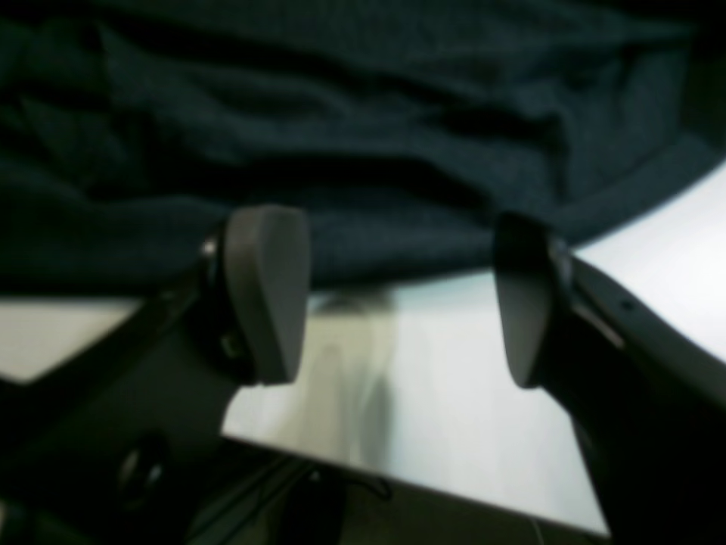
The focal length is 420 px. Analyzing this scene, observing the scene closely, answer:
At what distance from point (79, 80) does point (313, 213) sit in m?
0.110

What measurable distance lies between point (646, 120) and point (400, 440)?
0.495ft

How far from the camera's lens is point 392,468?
133mm

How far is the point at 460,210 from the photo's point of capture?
0.487 feet

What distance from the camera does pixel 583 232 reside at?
14.2cm

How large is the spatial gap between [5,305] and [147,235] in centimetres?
5.5

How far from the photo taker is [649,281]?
138 mm

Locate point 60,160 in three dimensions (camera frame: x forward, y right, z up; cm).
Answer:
(16.6, -11.3, 4.2)

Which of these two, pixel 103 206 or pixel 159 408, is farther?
pixel 103 206

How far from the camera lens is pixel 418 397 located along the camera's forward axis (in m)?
0.137

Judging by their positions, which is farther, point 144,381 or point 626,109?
point 626,109

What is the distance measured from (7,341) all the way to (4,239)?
0.119 ft

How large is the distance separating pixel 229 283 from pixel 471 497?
10.4 centimetres

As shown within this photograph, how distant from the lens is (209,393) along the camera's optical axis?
3.20 inches

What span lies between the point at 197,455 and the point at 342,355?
7.0 centimetres

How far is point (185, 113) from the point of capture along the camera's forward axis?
0.535 feet

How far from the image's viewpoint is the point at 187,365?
2.96 inches

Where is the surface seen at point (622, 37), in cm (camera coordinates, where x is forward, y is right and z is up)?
(15.6, 10.4, 9.4)

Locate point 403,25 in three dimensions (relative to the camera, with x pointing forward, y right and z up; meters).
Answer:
(0.168, 0.017, 0.101)

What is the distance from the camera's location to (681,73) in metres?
0.155

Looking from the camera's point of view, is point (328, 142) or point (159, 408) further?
point (328, 142)
